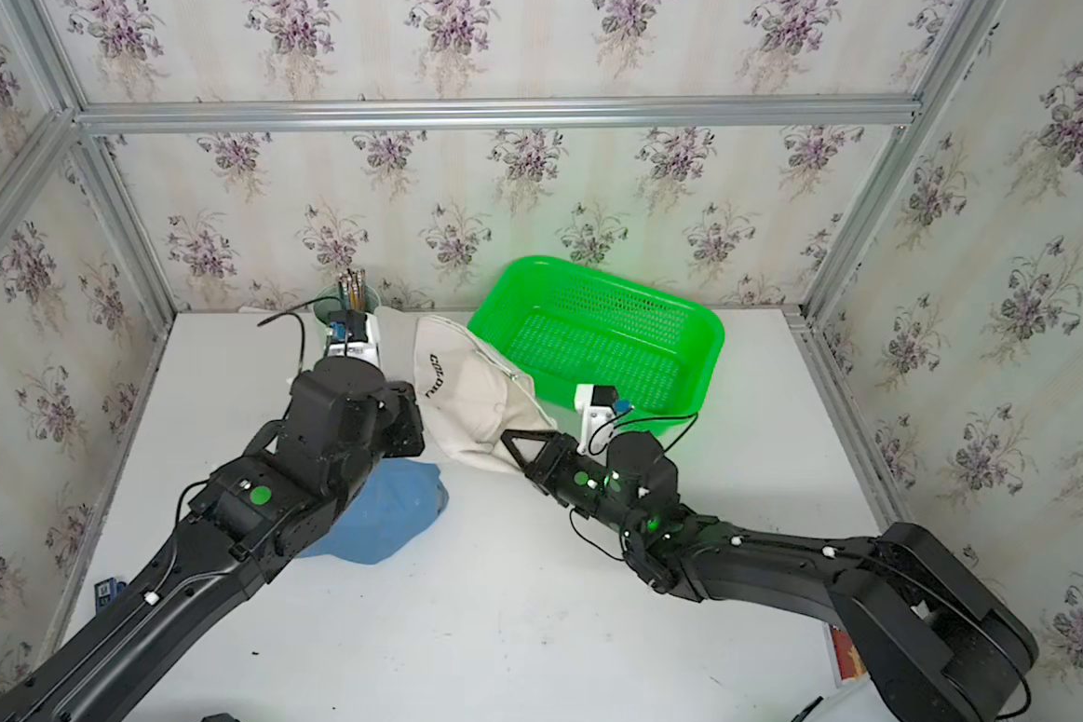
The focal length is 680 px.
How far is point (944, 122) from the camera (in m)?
0.968
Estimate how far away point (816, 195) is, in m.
1.101
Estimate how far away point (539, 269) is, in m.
1.175
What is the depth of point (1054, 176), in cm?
80.1
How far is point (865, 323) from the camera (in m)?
1.137
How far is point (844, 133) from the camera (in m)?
1.030
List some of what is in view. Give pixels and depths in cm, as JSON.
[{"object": "beige baseball cap", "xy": [469, 397], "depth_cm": 86.0}, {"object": "green plastic basket", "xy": [657, 357], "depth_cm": 115.9}, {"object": "mint green pencil cup", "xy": [339, 322], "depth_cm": 60.4}, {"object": "bundle of coloured pencils", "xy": [352, 284], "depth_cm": 102.2}]
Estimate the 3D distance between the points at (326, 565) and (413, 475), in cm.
16.8
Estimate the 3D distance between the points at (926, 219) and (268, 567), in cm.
103.4
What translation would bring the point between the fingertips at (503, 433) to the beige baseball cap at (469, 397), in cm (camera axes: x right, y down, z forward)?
-4.1, -4.4, 2.2
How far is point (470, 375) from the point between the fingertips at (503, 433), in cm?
8.6
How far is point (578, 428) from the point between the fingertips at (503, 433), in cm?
10.2
